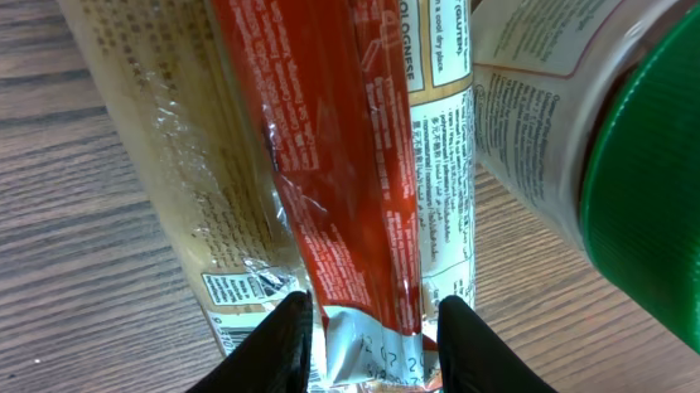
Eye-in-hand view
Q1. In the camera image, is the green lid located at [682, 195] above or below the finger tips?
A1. Above.

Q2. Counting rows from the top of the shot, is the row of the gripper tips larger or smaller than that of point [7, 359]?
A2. Smaller.

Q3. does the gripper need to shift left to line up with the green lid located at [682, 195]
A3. No.

